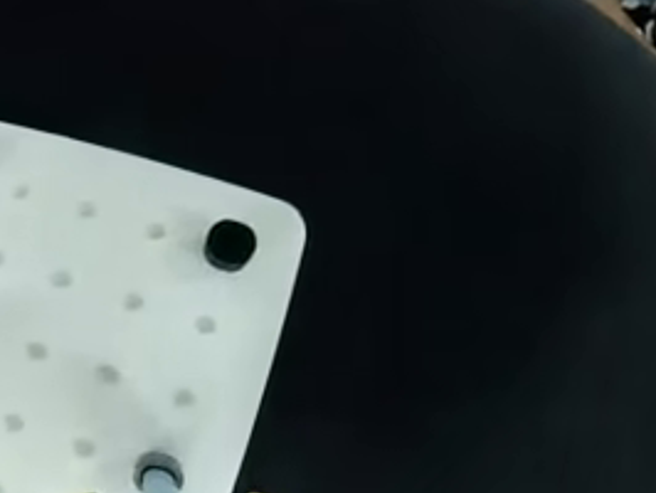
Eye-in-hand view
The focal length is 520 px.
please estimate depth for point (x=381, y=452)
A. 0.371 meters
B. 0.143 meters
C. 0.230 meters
B.

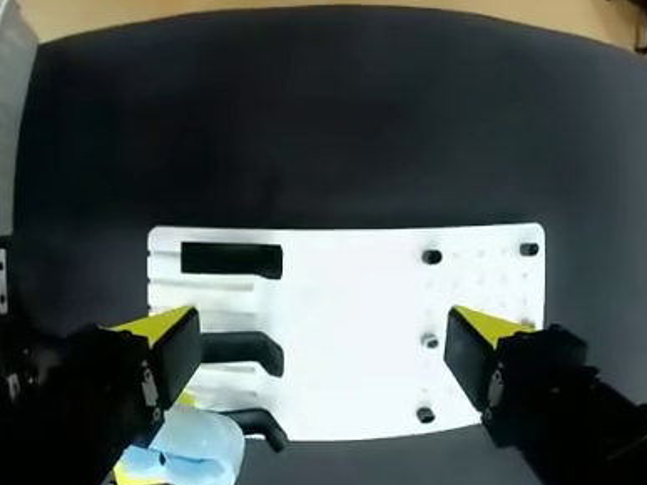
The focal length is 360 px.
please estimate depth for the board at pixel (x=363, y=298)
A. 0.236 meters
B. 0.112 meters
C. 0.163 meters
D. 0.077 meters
A.

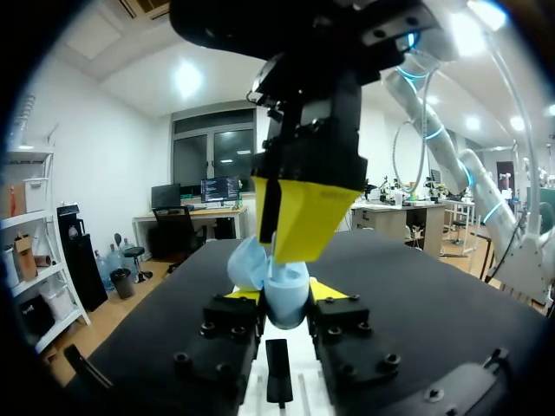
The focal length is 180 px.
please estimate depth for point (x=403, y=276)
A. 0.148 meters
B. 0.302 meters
B.

